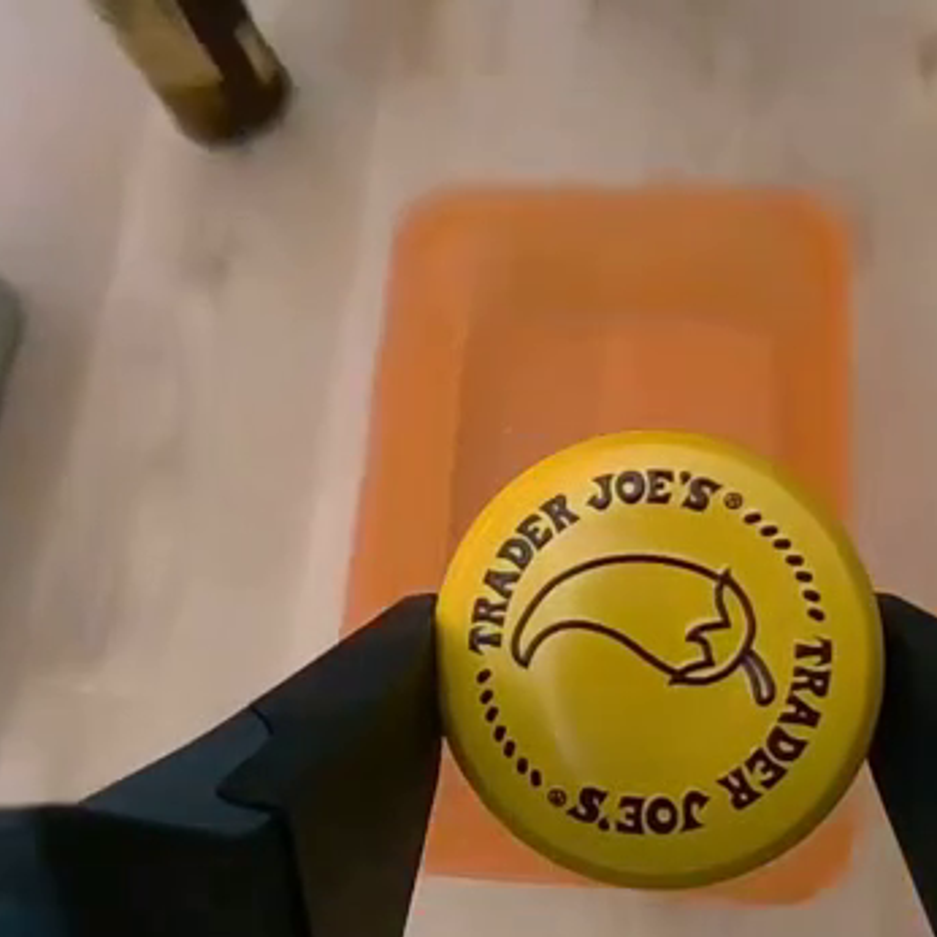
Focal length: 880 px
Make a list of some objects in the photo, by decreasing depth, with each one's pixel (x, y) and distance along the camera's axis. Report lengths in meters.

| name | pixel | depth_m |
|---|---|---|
| orange plastic tray | [524, 326] | 0.310 |
| brown glass bottle | [207, 60] | 0.302 |

